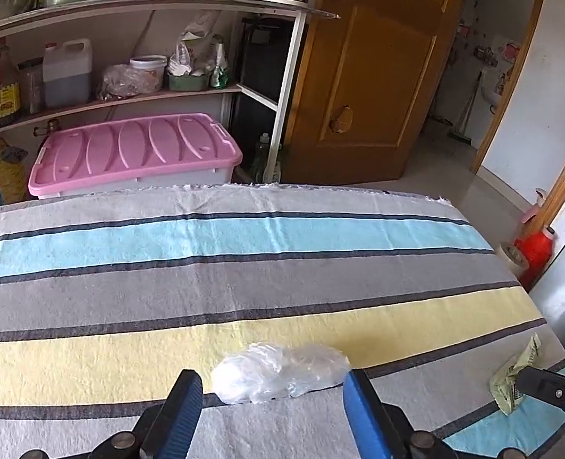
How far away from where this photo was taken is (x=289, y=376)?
0.142m

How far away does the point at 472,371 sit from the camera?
18.9cm

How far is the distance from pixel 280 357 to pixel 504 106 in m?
2.733

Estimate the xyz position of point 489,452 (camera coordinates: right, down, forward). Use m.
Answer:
(0.134, 0.131, 0.138)

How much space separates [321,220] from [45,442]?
0.267 meters

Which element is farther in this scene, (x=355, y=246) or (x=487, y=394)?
(x=355, y=246)

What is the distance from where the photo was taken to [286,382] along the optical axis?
5.57 inches

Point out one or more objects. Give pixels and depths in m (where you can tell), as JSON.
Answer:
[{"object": "crumpled clear plastic wad", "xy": [279, 380]}, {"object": "striped table", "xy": [67, 303], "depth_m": 0.172}]

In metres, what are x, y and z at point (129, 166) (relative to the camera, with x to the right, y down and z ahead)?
(-0.349, -0.159, 0.691)

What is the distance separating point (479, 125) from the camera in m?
3.049

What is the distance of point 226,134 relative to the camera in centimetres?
89.2

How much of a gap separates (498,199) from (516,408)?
239.5 centimetres

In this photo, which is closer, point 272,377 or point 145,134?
point 272,377

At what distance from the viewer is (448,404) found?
165 millimetres

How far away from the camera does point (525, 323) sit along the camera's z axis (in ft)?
0.797

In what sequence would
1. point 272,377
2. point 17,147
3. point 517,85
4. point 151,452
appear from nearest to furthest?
1. point 151,452
2. point 272,377
3. point 17,147
4. point 517,85

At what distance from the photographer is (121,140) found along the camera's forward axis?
2.603 ft

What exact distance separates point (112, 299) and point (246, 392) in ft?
0.352
